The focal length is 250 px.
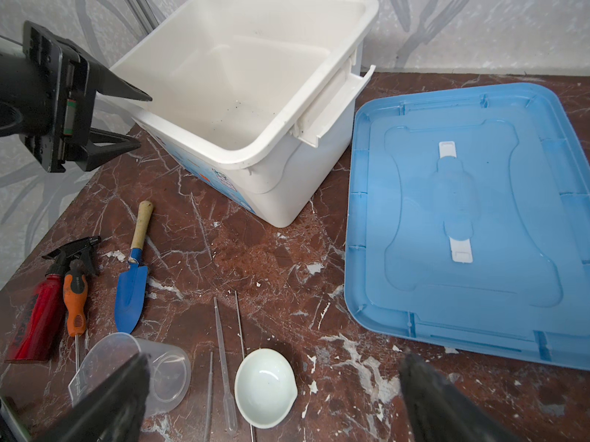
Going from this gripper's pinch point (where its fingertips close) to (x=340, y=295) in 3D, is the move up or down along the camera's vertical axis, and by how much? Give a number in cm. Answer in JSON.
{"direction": "down", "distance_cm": 3.4}

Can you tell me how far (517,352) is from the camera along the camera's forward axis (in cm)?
24.9

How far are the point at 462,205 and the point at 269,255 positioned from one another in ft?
0.814

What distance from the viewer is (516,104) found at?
0.374 metres

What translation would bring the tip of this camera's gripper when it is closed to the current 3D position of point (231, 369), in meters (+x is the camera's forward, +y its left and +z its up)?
(0.198, 0.067, -0.116)

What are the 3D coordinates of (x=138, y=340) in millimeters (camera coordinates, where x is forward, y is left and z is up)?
(237, 159, -114)

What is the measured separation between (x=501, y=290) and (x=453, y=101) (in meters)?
0.264

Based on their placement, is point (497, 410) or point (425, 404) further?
point (497, 410)

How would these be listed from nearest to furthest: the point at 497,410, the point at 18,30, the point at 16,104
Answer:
the point at 16,104
the point at 497,410
the point at 18,30

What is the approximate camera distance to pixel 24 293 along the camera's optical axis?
0.409 metres

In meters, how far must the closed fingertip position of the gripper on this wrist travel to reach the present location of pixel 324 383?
0.212

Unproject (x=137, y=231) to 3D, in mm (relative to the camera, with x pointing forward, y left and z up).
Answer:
(395, 265, -17)

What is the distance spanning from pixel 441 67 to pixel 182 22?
1.452ft

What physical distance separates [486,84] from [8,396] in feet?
2.750

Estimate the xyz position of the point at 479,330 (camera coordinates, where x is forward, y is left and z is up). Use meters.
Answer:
(0.263, -0.179, -0.101)

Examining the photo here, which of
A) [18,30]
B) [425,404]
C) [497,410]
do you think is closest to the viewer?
[425,404]

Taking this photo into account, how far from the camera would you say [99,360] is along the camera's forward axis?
0.234 m

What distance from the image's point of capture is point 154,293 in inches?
14.08

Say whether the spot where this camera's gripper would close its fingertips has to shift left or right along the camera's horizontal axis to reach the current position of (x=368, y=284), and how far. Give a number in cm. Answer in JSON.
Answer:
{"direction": "right", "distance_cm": 9.5}

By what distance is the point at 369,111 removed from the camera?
42.0cm

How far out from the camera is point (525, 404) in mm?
238

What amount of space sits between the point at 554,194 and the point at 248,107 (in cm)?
45.6

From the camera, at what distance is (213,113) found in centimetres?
46.5

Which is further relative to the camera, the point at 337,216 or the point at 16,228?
the point at 16,228

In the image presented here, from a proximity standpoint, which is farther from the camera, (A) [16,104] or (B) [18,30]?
(B) [18,30]

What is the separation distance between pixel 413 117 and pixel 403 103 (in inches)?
1.16

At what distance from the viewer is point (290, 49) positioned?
1.156 feet
